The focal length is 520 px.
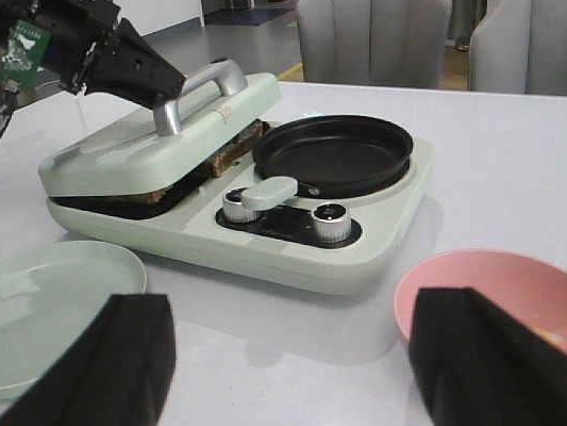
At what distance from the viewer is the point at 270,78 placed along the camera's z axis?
594 millimetres

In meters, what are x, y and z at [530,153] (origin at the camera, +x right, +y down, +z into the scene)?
(0.305, -0.073, 0.651)

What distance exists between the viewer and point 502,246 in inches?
19.48

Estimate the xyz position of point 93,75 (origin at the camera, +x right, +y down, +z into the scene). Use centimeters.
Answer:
(-15.6, -11.3, 42.4)

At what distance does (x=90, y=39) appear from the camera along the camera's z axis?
0.41m

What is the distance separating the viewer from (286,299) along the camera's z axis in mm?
454

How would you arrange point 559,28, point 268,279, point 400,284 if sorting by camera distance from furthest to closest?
point 559,28 → point 268,279 → point 400,284

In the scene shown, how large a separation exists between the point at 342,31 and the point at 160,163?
4.733 feet

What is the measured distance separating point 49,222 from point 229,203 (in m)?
0.28

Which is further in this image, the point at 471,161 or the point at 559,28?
the point at 559,28

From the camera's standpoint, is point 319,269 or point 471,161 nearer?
point 319,269

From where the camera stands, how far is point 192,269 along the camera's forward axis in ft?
1.64

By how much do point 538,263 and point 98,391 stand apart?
14.36 inches

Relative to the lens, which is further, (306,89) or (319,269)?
(306,89)

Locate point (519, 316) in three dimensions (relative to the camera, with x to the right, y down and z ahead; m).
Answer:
(0.169, 0.074, 0.382)

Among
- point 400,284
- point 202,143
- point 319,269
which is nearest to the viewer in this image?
point 400,284

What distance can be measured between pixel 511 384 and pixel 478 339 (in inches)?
0.42

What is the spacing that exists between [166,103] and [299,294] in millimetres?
205

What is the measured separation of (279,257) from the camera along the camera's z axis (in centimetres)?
41.2

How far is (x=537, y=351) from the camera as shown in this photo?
80mm

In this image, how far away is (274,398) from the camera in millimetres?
369

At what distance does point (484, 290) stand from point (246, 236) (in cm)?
18.7

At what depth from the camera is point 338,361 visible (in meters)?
0.39
